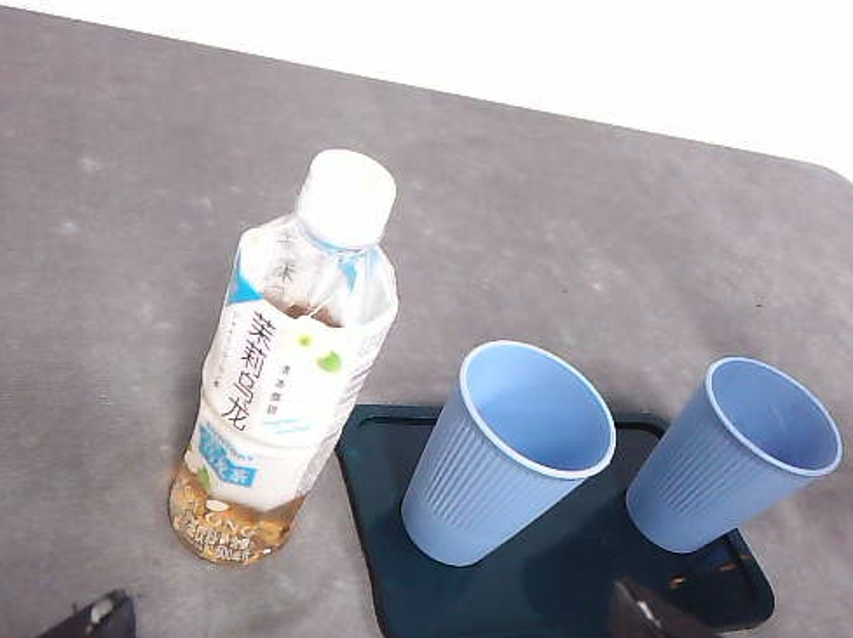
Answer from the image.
The bottle near (309, 312) is where the tray near (538, 593) needs to go. Does it have to move closer to the camera or farther from the camera? Answer: closer
Pick the bottle near (309, 312) as your reference: is the tray near (538, 593) to the left or to the right in the frame? Answer: right
is the tray near (538, 593) down or up from the bottle near (309, 312) in the frame Answer: down
